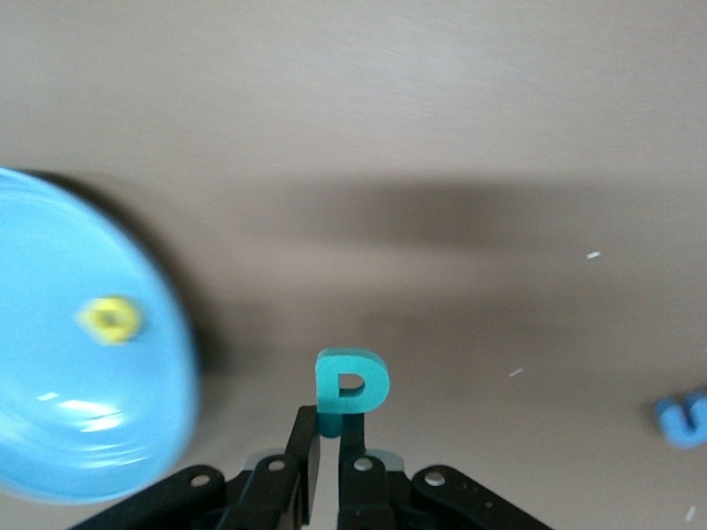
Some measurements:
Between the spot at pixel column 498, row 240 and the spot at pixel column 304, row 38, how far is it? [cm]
12.5 cm.
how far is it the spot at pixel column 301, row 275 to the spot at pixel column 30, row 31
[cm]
17.0 cm.
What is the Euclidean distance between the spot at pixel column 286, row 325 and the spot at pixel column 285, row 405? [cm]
5.1 cm.
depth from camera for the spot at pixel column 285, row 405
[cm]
24.3 cm.
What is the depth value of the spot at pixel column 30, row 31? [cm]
19.9 cm.
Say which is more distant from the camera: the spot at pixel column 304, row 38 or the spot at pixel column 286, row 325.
The spot at pixel column 286, row 325.
